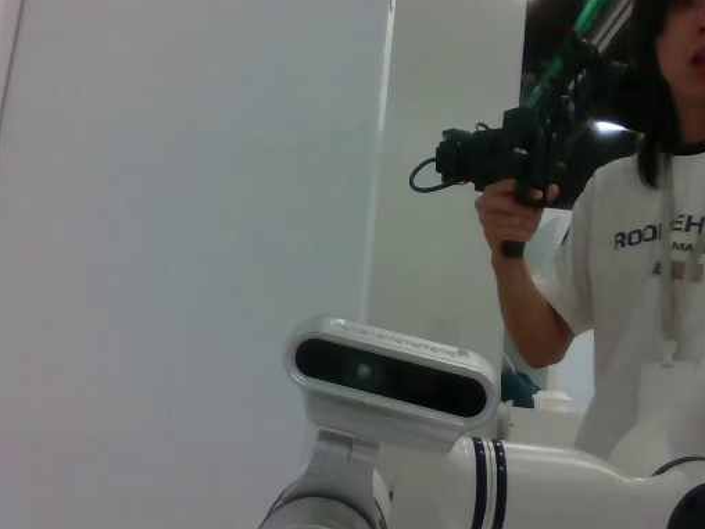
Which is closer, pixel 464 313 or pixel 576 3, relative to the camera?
pixel 464 313

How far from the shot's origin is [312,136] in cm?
87.9

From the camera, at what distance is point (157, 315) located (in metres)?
0.85

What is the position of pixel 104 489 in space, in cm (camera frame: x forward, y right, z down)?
(83.0, -23.8, 21.7)

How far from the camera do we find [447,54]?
6.842 feet

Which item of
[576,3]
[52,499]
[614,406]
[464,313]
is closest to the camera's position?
[52,499]

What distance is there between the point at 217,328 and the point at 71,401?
15.6cm

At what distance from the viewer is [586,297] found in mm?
1114

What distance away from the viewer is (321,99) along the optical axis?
88.4cm

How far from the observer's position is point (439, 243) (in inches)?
79.61

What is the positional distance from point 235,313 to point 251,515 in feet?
0.65

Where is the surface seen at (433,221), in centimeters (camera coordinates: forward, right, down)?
(203.0, 19.6, -10.4)

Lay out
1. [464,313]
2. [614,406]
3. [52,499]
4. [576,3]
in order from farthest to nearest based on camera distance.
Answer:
[576,3], [464,313], [614,406], [52,499]

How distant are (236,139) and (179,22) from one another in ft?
0.46

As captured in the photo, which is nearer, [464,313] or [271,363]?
[271,363]

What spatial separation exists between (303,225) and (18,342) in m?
0.30

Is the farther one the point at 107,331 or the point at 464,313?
the point at 464,313

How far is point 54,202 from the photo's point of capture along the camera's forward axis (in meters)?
0.87

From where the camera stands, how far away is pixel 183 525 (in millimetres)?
827

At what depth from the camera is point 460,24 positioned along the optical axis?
6.875 feet

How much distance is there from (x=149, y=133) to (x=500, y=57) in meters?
1.39

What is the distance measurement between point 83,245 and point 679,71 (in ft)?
2.30

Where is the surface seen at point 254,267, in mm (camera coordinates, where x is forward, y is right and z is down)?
(861, -100, 3)
